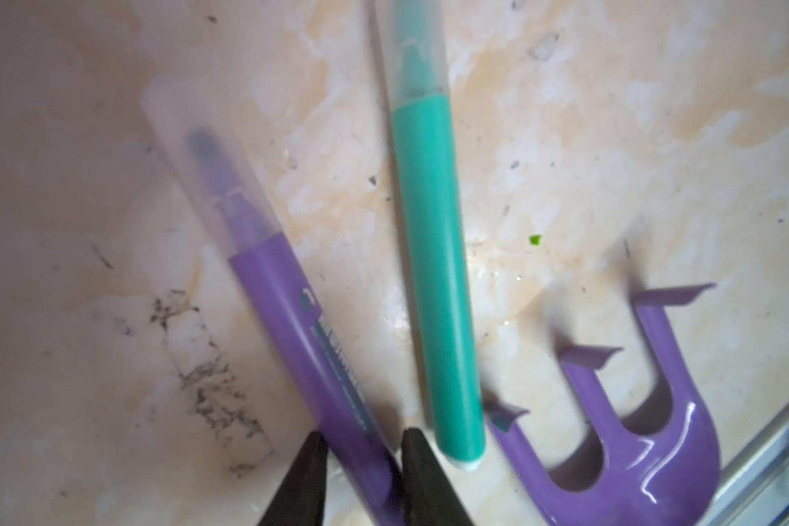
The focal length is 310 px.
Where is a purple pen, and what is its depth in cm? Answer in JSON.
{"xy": [298, 344], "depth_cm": 7.8}
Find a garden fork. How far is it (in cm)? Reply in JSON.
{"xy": [685, 466], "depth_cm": 11.2}
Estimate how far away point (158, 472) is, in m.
0.09
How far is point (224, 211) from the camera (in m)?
0.08
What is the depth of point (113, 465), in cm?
8.7
